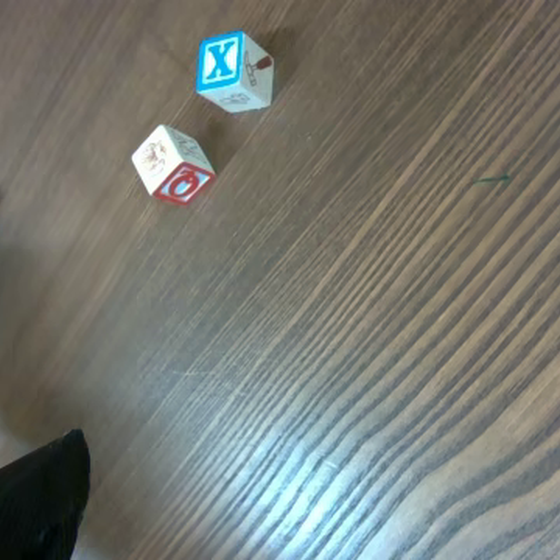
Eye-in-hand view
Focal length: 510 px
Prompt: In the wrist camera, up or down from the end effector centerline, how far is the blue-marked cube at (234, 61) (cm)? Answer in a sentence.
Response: That's 6.6 cm up, gripper frame.

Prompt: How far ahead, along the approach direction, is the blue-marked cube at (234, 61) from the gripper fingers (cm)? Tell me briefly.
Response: 21.3 cm more.

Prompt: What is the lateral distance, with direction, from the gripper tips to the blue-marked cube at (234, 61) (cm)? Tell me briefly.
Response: Approximately 5.2 cm to the left.

